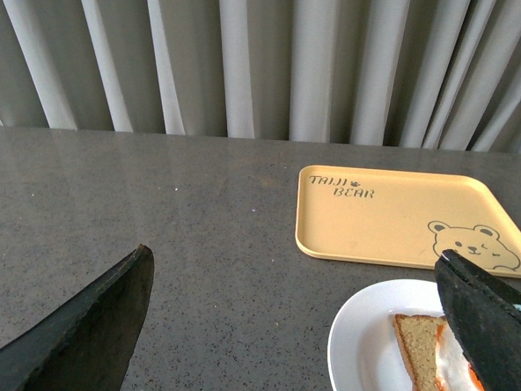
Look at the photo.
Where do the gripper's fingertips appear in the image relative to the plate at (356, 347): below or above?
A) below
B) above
B
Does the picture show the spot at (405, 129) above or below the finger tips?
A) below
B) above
B
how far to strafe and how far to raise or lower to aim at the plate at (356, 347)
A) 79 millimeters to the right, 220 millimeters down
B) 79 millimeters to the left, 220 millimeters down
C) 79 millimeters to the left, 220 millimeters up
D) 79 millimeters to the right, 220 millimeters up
A
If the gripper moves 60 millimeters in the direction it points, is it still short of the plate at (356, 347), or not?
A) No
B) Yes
B
